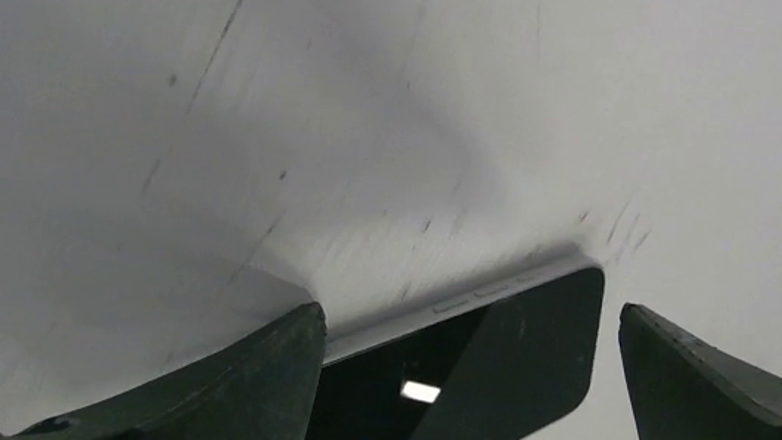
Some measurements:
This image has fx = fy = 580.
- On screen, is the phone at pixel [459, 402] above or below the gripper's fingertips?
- Below.
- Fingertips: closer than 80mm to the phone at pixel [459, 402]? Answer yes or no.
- Yes.
